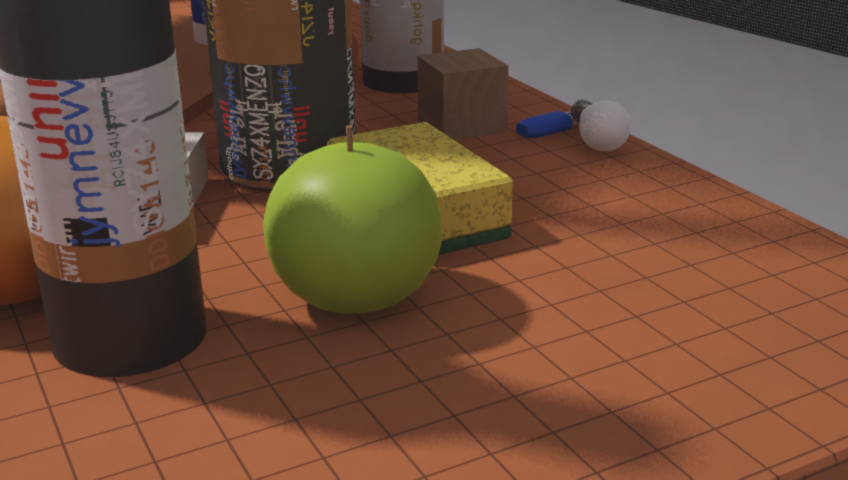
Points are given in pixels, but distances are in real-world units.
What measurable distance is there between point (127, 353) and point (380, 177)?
115 mm

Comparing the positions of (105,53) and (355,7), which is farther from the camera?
(355,7)

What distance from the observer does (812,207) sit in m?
2.467

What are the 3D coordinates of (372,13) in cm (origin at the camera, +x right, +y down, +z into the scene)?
(-3.3, -14.6, 68.8)

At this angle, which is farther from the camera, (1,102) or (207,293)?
(1,102)

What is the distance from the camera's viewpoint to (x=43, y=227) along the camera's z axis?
1.240ft

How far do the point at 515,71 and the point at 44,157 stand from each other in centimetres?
316.9

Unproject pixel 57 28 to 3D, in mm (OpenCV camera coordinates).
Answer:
(-117, -68, 342)

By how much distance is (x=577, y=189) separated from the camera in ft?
1.823

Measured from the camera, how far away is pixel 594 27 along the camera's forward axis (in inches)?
155.55

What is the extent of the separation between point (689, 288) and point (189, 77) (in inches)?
15.39

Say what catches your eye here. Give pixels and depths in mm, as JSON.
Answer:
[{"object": "cube", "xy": [463, 93], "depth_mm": 613}]

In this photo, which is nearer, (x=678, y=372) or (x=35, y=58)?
(x=35, y=58)

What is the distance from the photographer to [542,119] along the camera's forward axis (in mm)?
625

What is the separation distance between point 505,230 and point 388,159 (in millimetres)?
99

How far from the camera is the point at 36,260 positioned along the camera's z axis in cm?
39.3

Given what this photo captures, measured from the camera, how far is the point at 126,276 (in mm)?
383

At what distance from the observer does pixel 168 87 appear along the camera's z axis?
373 millimetres
